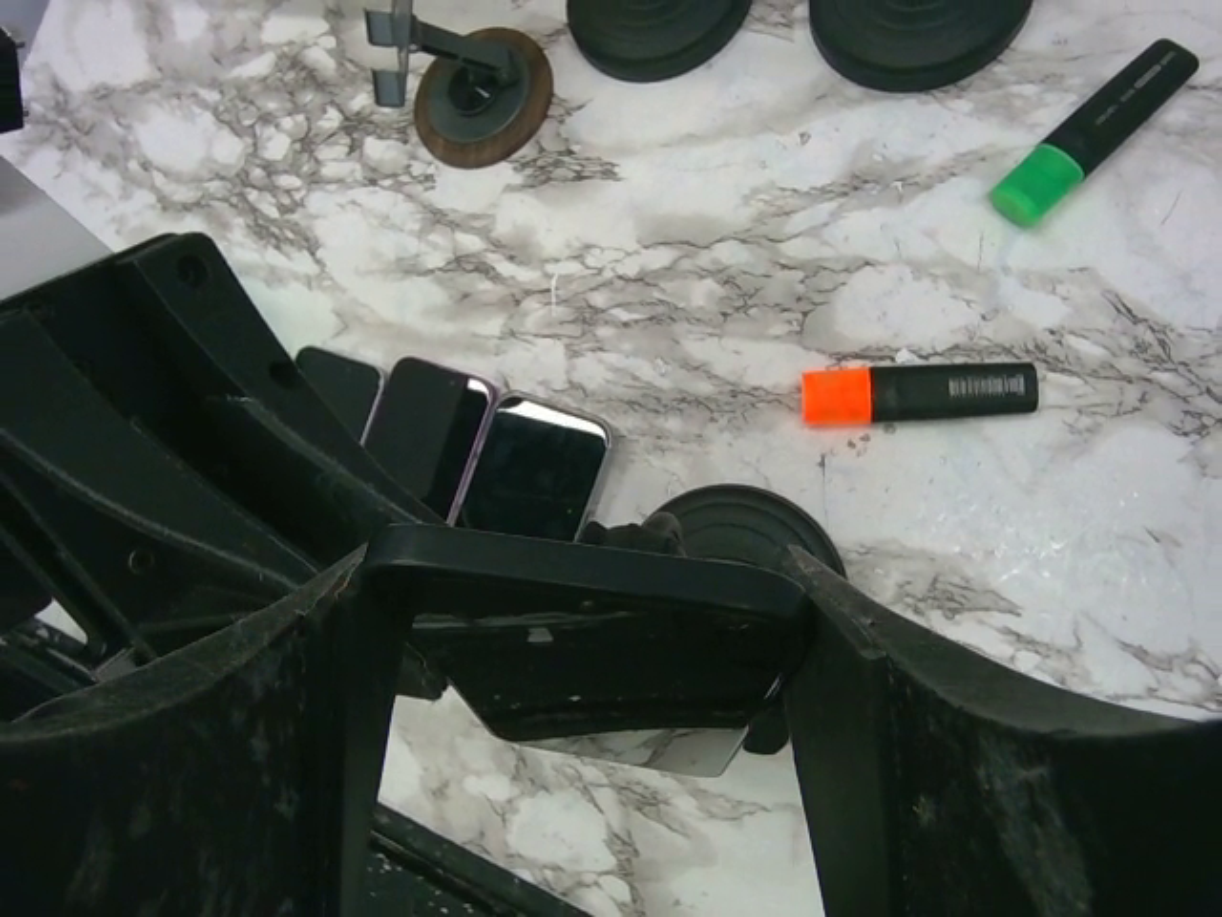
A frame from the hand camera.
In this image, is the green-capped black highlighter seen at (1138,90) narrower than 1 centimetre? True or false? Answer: false
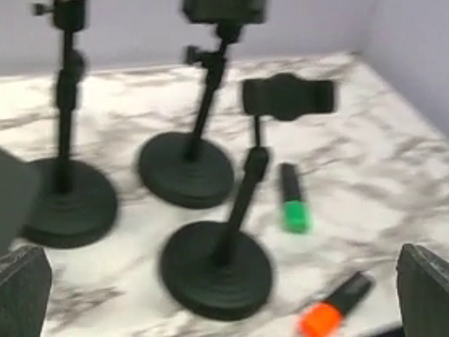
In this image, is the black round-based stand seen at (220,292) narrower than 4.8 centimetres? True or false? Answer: false
